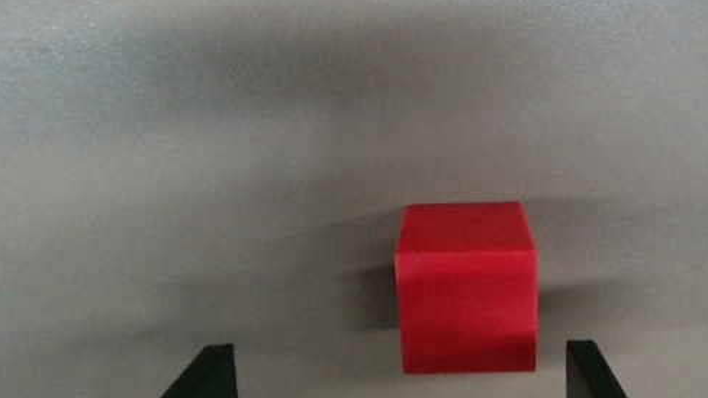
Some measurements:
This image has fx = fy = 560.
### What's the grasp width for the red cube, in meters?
The estimated width of the red cube is 0.035 metres.

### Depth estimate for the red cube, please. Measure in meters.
From the viewpoint of this photo, the red cube is 0.142 metres away.

